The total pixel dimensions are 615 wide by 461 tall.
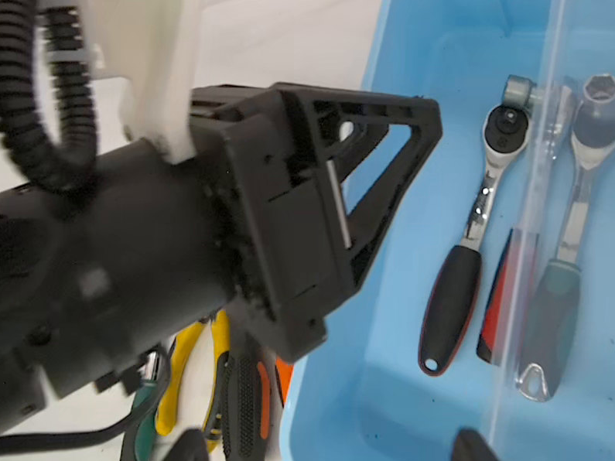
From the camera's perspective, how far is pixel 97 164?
0.146 metres

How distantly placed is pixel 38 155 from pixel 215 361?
25.6 cm

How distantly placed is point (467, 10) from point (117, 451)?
0.376m

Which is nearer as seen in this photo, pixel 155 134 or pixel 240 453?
pixel 155 134

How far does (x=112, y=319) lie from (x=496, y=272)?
8.29 inches

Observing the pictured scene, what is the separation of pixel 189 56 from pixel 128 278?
0.058 meters

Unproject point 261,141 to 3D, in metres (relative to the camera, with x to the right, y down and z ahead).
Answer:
(-0.011, -0.021, 0.127)

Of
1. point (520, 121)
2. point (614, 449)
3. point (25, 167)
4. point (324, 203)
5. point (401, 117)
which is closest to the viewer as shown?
point (25, 167)

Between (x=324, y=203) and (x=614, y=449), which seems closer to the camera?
(x=324, y=203)

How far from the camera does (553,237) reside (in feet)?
0.919

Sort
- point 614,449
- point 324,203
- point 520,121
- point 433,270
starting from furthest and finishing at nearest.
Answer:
point 433,270 → point 520,121 → point 614,449 → point 324,203

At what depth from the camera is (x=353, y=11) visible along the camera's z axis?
0.378 meters

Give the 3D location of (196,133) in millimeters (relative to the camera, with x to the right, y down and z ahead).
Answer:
(-30, -25, 141)

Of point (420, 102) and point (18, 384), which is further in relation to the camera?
point (420, 102)

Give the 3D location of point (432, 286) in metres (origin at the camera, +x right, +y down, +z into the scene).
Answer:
(0.074, 0.029, 0.310)

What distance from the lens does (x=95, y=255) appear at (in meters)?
0.135

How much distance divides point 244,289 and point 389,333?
0.180 metres

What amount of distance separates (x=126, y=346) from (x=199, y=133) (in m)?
0.057

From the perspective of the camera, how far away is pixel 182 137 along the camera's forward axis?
14.4 cm

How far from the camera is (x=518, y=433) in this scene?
276 mm

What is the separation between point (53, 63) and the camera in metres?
0.141

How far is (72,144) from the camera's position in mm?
138

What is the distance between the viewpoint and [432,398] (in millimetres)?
300
